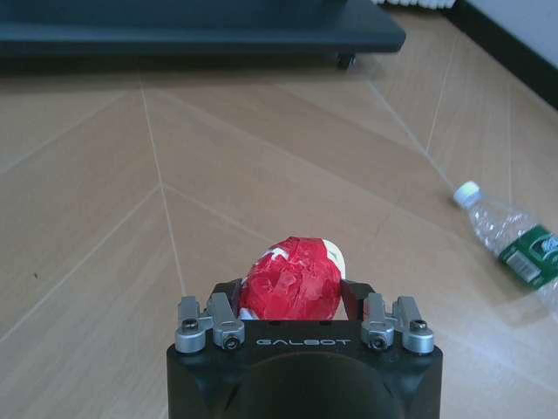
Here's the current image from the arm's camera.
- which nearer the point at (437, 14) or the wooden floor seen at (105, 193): The wooden floor seen at (105, 193)
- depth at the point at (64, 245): 329 mm
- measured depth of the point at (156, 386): 278 mm
